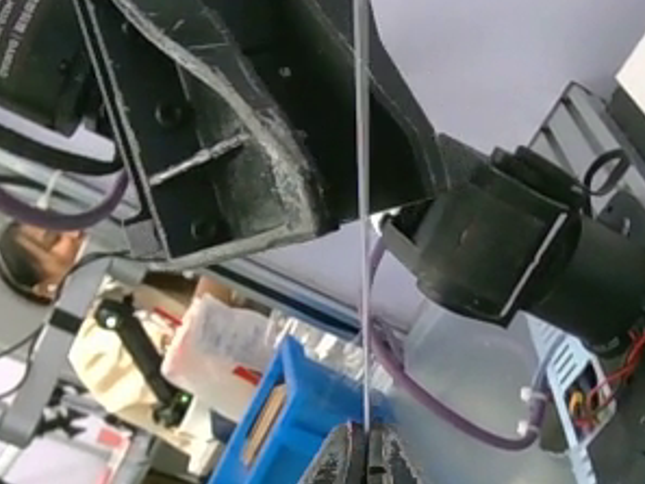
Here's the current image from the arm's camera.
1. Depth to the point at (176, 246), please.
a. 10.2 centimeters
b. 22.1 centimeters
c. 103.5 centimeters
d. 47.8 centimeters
b.
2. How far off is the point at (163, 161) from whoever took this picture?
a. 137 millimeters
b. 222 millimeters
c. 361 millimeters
b.
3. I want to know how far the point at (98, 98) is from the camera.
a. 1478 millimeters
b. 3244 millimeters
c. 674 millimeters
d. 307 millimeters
d.
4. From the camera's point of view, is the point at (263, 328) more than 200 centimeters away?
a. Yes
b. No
b.
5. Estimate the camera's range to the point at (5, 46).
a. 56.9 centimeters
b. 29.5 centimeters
b.
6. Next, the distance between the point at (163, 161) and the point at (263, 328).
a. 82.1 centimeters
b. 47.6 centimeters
a.
